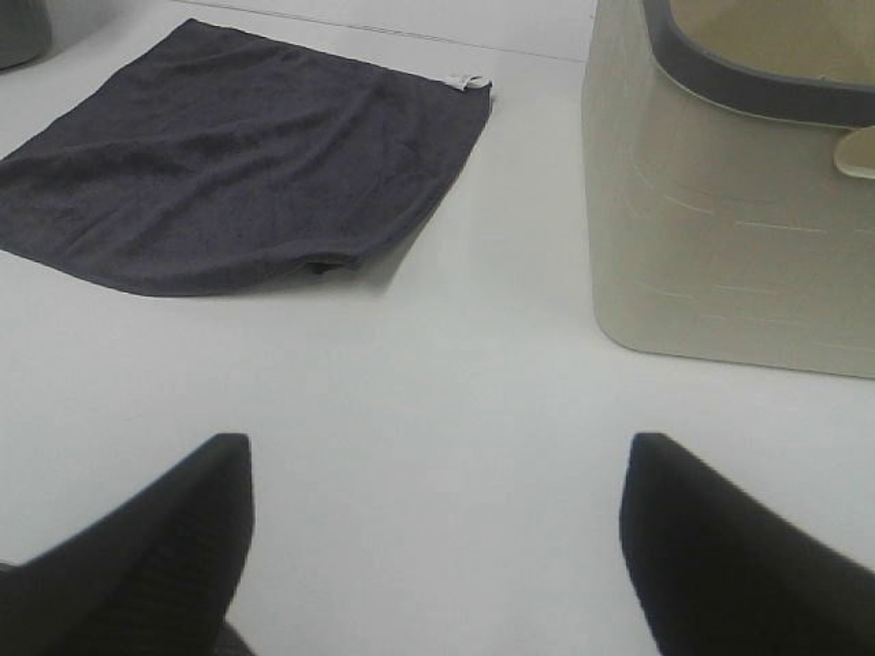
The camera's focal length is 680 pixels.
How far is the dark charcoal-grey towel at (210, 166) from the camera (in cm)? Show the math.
Real size ~ 32.2 cm
Endpoints: (45, 130), (427, 215)
Size in pixels = sqrt((427 - 45)**2 + (215 - 130)**2) = 391 px
Depth = focal length * real size / size in pixels = 680 * 32.2 / 391 = 56.0 cm
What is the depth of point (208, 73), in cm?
63.7
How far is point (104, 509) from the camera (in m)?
0.363
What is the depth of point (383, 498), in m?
0.375
